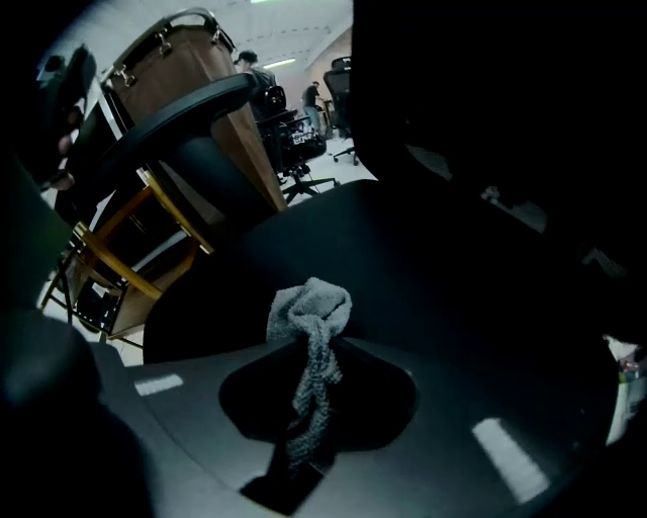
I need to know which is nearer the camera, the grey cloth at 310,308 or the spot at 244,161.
the grey cloth at 310,308
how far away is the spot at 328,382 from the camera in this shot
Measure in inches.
about 3.3 inches
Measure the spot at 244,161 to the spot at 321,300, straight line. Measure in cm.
about 48.2 centimetres
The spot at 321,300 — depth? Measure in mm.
about 107 millimetres
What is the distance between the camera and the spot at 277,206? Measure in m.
about 0.514 metres
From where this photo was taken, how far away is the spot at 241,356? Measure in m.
about 0.064 metres
